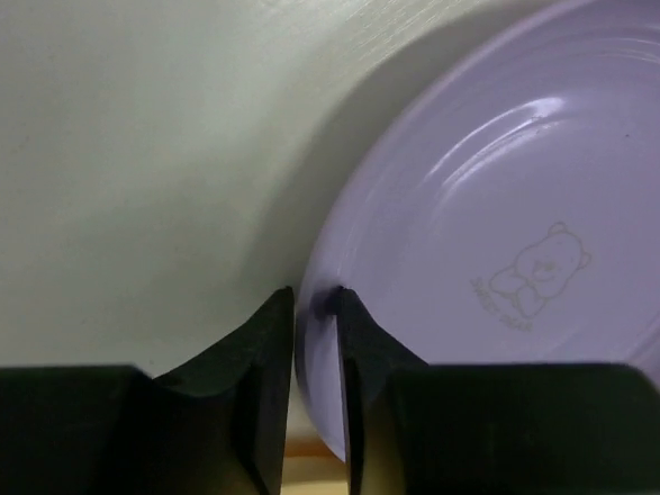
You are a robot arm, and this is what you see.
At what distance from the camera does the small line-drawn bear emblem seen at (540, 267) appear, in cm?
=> Approximately 16.3 centimeters.
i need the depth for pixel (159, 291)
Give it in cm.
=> It's roughly 13.6 centimeters from the lens.
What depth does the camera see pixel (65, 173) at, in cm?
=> It's roughly 11.4 centimeters from the lens.
